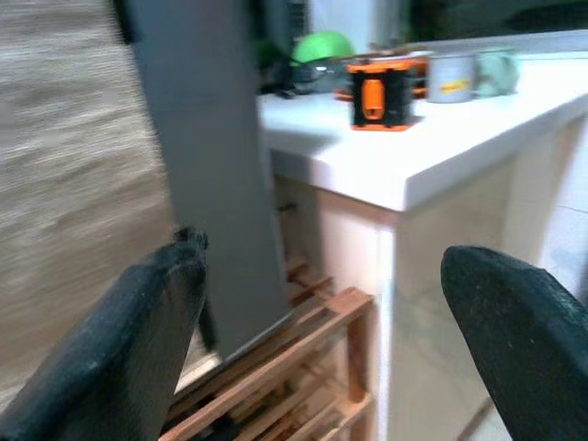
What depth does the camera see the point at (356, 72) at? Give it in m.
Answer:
I'd estimate 0.495m.
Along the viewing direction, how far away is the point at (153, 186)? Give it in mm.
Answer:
That's 249mm.
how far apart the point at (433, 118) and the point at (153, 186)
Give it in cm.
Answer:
Straight line: 45.3cm.
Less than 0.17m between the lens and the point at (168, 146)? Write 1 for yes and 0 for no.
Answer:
0
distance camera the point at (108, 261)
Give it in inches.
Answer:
The point at (108, 261) sits about 9.6in away.
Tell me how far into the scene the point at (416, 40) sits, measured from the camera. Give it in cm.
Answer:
The point at (416, 40) sits about 103.4cm away.
